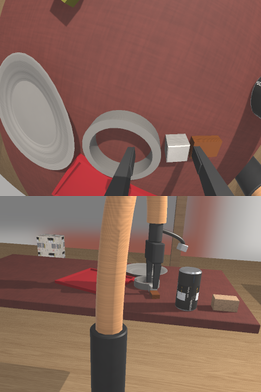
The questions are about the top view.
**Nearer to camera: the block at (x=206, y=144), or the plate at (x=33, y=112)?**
The block is closer to the camera.

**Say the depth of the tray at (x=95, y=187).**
The depth is 0.208 m.

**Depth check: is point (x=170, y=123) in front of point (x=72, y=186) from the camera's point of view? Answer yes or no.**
yes

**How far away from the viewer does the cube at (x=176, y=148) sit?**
That's 0.131 m.

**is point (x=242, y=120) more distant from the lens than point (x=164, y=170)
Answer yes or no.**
no

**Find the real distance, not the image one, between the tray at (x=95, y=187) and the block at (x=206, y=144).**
Best guess: 0.210 m.

